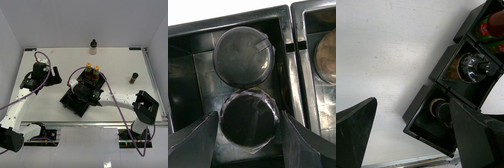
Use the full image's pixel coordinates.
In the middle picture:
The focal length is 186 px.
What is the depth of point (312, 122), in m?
0.151
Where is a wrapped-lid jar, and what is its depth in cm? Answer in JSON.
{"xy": [248, 114], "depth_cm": 12.3}
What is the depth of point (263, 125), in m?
0.123
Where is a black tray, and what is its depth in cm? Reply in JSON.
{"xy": [218, 19], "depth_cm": 15.2}
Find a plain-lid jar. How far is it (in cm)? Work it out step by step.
Pixel: (243, 55)
Opposite edges: (213, 49), (273, 65)
Size in pixels = √((273 − 213)² + (65 − 49)²) = 62 px
Actual size ≈ 4.0 cm
Depth = focal length × actual size ÷ size in pixels = 186 × 4.0 ÷ 62 = 12.0 cm
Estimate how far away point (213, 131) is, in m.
0.140
